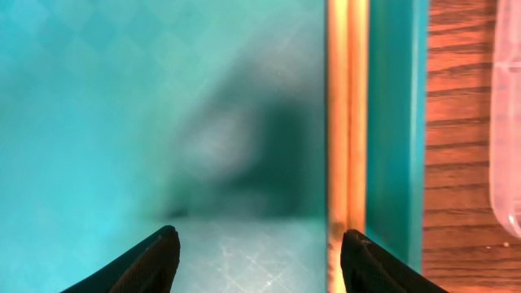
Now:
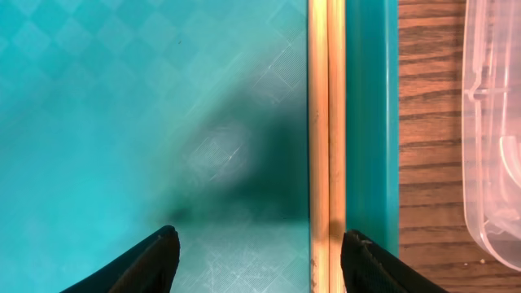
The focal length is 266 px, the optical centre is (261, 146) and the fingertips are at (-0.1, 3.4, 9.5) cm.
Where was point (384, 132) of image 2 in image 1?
[409, 109]
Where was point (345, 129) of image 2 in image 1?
[365, 107]
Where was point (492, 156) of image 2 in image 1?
out of view
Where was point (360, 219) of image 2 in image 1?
[379, 202]
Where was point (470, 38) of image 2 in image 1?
[505, 5]
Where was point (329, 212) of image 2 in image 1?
[348, 194]
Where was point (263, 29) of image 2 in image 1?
out of view
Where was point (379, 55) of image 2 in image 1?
[406, 25]
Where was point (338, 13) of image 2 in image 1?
out of view
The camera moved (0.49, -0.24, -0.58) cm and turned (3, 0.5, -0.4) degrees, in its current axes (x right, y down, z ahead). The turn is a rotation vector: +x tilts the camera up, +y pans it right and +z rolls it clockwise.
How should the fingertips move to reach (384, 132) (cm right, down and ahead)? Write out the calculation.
Same point in image 1: (409, 109)
Lens distortion: small
Without the rotation = (409, 109) rotated by (-3, -0.5, 0.4) degrees = (405, 124)
Disparity in x = 405 - 384 = 21 px
Pixels from centre = 405 - 261 = 144 px
Depth = (focal length * move right - pixels from centre * move ahead) / disparity = (266 * 0.49 - 144 * (-0.58)) / 21 = (130.34 - (-83.52)) / 21 = 213.86 / 21 = 10.2 cm
Right of the camera = (x - centre x) * depth / focal length = (384 - 261) * 10.2 / 266 = 4.7 cm
Down from the camera = (y - centre y) * depth / focal length = (132 - 146) * 10.2 / 266 = -0.5 cm
From the fingertips = (right, down, depth) - fingertips = (4.7, -0.5, 10.2) - (-0.1, 3.4, 9.5) = (4.8, -3.9, 0.7) cm
Between the fingers? no
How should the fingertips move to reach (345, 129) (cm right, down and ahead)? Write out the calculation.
Same point in image 1: (365, 107)
Lens distortion: small
Without the rotation = (365, 107) rotated by (-3, -0.5, 0.4) degrees = (362, 122)
Disparity in x = 362 - 345 = 17 px
Pixels from centre = 362 - 261 = 101 px
Depth = (focal length * move right - pixels from centre * move ahead) / disparity = (266 * 0.49 - 101 * (-0.58)) / 17 = (130.34 - (-58.58)) / 17 = 188.92 / 17 = 11.1 cm
Right of the camera = (x - centre x) * depth / focal length = (345 - 261) * 11.1 / 266 = 3.5 cm
Down from the camera = (y - centre y) * depth / focal length = (129 - 146) * 11.1 / 266 = -0.7 cm
From the fingertips = (right, down, depth) - fingertips = (3.5, -0.7, 11.1) - (-0.1, 3.4, 9.5) = (3.6, -4.1, 1.6) cm
Between the fingers? no
